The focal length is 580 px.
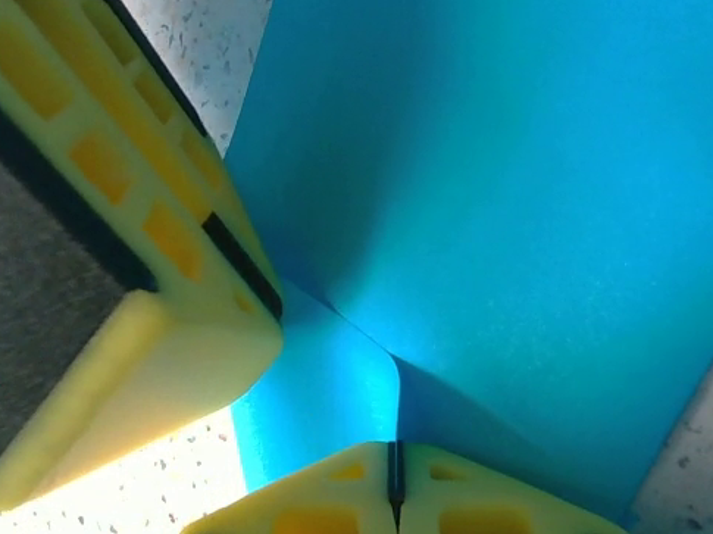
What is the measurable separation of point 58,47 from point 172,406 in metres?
0.05

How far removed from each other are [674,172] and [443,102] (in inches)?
1.41

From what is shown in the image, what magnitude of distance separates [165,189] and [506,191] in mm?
47

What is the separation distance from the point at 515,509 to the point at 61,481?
0.05 m

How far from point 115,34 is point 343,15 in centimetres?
3.8

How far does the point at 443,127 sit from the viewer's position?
0.09 metres

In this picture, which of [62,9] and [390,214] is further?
[390,214]

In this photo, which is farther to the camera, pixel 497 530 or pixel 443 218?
pixel 443 218

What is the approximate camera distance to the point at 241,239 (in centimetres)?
9.4

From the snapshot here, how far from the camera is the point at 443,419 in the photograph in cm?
9.1

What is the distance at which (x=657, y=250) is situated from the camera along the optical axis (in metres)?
0.07

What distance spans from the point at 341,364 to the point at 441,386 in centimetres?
2.1

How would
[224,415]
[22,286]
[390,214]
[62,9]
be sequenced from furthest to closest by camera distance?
1. [224,415]
2. [390,214]
3. [62,9]
4. [22,286]

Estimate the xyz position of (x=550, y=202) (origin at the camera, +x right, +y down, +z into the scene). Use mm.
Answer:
(27, -9, 78)

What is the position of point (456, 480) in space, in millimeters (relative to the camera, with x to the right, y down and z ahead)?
(13, 28, 76)

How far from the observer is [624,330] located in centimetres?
7.3

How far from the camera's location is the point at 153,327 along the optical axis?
58 mm

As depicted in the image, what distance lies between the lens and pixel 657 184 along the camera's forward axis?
0.07 metres

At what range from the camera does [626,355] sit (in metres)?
0.07

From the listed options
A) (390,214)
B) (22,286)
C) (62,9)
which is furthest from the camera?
(390,214)

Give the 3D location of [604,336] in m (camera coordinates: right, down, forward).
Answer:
(0.033, 0.009, 0.074)

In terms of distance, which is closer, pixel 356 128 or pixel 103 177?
pixel 103 177

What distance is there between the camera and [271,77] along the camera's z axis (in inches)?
4.47
